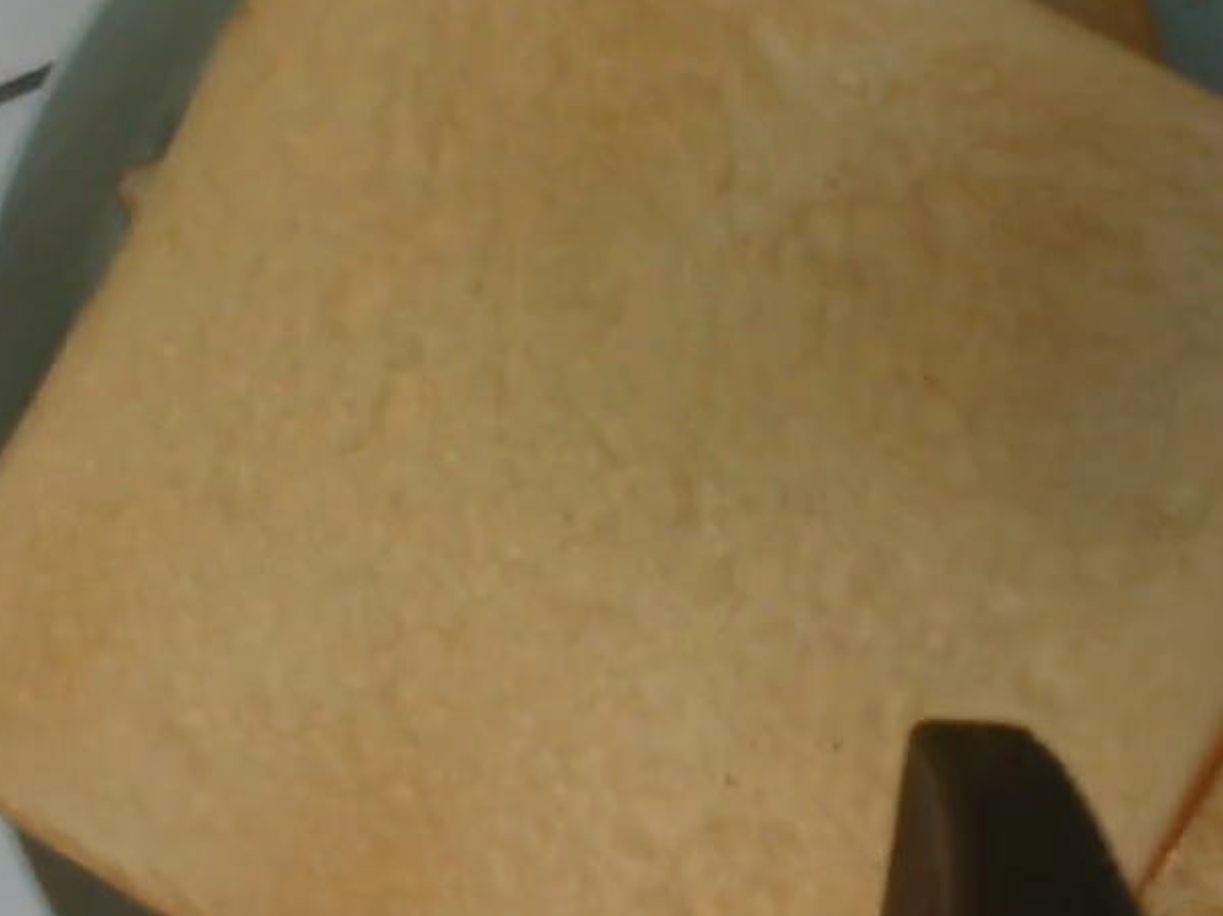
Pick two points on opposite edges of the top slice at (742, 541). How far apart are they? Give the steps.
True span ≈ 10.9 cm
Edges: (141, 213), (1195, 789)
Span in pixels = √((1195 - 141)² + (789 - 213)²) = 1201 px
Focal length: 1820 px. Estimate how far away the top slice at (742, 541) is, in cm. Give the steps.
Depth = focal length · true span / span in pixels = 1820 · 10.9 / 1201 = 16.5 cm
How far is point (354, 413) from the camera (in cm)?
17.0
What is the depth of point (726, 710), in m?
0.165
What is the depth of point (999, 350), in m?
0.161
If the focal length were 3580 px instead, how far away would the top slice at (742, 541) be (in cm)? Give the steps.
Depth = focal length · true span / span in pixels = 3580 · 10.9 / 1201 = 32.5 cm
